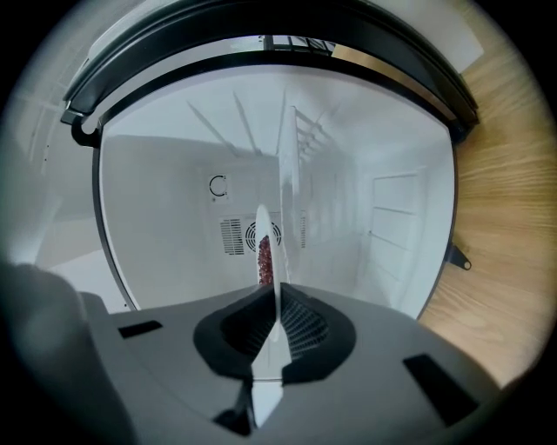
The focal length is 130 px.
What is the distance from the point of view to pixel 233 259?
0.979 feet

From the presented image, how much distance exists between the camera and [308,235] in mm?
290

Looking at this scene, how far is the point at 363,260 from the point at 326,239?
0.379ft

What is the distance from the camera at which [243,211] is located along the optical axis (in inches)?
10.84

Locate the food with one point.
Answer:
[264, 256]

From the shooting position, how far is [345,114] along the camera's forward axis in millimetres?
104

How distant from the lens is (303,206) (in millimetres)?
277

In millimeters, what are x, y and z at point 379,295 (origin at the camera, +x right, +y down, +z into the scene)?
(222, 165, 225)

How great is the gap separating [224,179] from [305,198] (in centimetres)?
17.7

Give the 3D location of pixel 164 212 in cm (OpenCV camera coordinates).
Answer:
(-16.6, -1.2, 15.7)

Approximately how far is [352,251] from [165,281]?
1.242 ft

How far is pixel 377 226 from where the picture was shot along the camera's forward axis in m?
0.242

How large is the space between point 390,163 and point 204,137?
0.983 ft

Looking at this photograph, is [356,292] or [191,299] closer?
[191,299]

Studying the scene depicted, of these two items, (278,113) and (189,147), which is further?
(189,147)

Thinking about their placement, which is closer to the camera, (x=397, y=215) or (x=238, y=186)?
(x=397, y=215)

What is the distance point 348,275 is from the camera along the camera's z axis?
1.030ft

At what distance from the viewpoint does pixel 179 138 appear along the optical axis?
121 mm
